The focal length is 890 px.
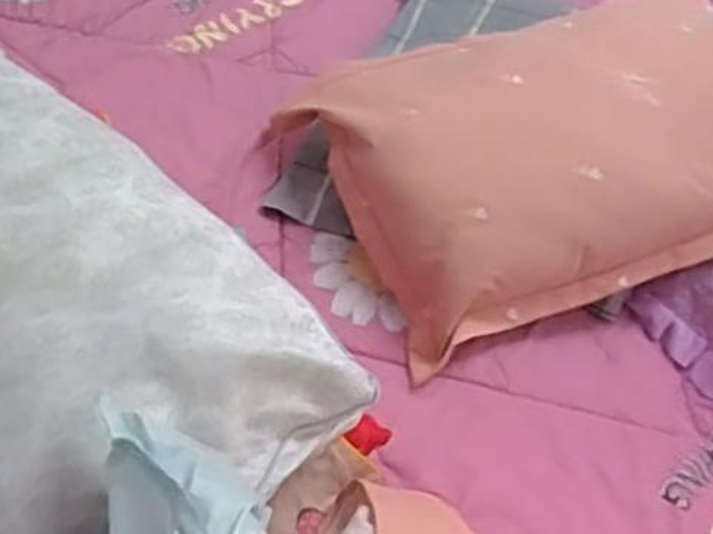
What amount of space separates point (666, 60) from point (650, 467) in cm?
45.4

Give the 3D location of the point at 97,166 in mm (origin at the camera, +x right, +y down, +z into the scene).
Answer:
(-228, -89, 761)

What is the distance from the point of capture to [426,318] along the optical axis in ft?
3.424

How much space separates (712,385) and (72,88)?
86.8 centimetres

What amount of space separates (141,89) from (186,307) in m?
0.564

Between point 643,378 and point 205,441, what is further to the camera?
point 643,378

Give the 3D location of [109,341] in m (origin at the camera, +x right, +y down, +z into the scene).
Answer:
(-0.197, 0.059, 0.690)

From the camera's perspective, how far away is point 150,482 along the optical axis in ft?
1.890

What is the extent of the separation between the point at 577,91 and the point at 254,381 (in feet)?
1.776

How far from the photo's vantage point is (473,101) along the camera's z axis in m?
1.046

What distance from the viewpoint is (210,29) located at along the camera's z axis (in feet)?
4.280

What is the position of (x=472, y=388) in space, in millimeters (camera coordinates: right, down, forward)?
(125, 136, 1029)

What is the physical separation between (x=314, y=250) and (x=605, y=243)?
12.99 inches

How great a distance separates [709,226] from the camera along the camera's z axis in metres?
1.045

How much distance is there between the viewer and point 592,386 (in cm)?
105.2

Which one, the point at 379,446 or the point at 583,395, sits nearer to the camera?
the point at 379,446

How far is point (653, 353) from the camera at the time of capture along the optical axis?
1.094 metres

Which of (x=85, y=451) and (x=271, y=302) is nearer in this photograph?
(x=85, y=451)

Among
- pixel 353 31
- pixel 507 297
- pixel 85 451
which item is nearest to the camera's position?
pixel 85 451

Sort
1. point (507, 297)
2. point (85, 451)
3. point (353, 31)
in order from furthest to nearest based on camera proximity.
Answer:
point (353, 31) → point (507, 297) → point (85, 451)

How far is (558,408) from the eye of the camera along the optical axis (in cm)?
102.8

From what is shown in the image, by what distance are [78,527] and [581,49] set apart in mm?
778

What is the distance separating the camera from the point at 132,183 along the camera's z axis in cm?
76.5
